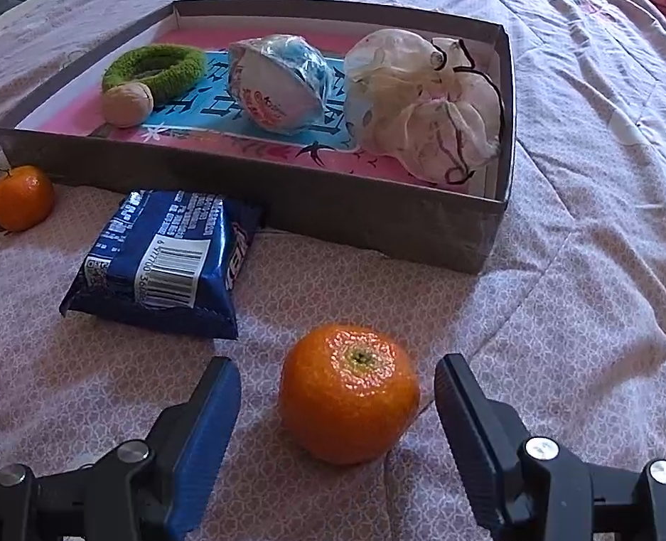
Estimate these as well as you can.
Prompt: How long would a straight line from the bed at (630,197) to the mandarin at (350,392) be (centimetres)? Tell me briefly.
Response: Looks like 19.5 centimeters.

Prompt: Is the bed at (630,197) nearer than 40 centimeters to the camera or not? True or false?
Response: true

Prompt: Of the two, the mandarin at (350,392) and the point at (20,180), which is closest to the camera? Tell me briefly.
Response: The mandarin at (350,392) is closer to the camera.

Prompt: Say how far the point at (67,487) is from the shallow box at (275,197). Measure in centimetres. Tell me briefly.
Response: About 13.4 centimeters.

Prompt: Give me the range from the camera to the shallow box at (275,197). Measure in centimetres. Tell me briefly.
Response: Roughly 17.6 centimeters from the viewpoint.

Prompt: Of the point at (213,537) and the point at (67,487), which sits deeper in the scene? Tell me briefly.
Response: I'd go with the point at (213,537).

Prompt: Which of the point at (42,215) and the point at (217,235) is at the greater distance from the camera? Tell me briefly.
Response: The point at (42,215) is further.

